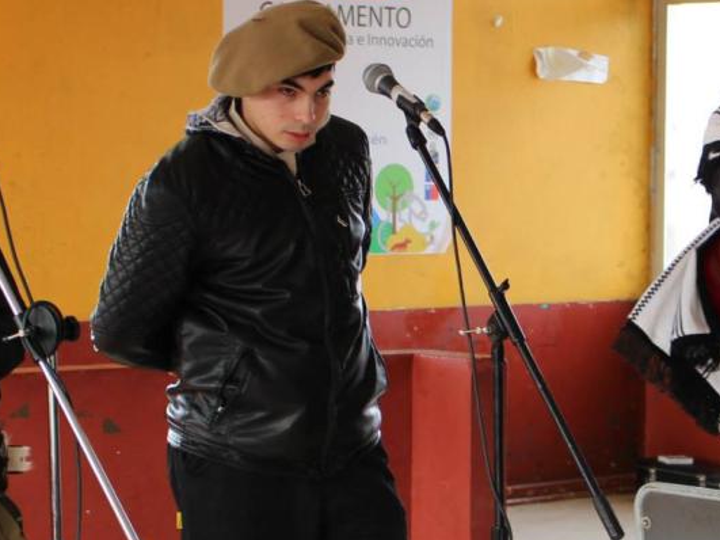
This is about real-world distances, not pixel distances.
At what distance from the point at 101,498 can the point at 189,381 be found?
1490mm

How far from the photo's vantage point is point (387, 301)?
8923mm

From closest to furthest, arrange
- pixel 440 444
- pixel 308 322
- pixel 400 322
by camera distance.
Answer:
1. pixel 308 322
2. pixel 440 444
3. pixel 400 322

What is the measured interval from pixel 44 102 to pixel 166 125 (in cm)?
50

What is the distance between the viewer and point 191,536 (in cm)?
403

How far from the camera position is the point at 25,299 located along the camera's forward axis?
406cm

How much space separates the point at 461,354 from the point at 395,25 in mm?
3259

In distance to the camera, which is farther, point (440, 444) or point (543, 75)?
point (543, 75)

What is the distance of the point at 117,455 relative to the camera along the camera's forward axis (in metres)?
5.44

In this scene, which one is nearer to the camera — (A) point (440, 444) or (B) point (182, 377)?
(B) point (182, 377)

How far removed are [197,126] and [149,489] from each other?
1.69 m

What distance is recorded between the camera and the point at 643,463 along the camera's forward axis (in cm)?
954

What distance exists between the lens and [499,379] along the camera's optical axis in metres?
3.63

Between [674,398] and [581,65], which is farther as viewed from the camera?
[581,65]

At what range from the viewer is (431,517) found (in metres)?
5.85

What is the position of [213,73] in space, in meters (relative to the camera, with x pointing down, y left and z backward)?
(-0.35, 0.26, -3.94)

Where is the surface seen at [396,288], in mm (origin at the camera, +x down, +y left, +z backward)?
(75, -149, -8969)

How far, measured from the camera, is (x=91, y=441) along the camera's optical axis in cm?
544

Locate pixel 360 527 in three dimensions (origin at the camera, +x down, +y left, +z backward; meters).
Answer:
(0.47, 0.00, -4.05)

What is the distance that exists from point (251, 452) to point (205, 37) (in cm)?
466

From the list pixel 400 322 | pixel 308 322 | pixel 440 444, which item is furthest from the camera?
pixel 400 322

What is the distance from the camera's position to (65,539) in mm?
5354

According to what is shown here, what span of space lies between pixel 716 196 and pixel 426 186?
182 inches
